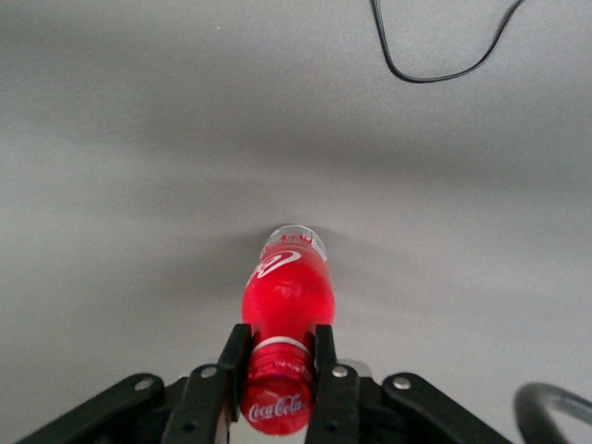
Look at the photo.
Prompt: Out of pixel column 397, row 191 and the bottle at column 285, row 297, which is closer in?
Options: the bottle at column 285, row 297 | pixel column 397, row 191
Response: the bottle at column 285, row 297

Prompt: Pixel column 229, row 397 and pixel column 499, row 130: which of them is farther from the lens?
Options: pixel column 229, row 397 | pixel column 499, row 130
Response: pixel column 499, row 130

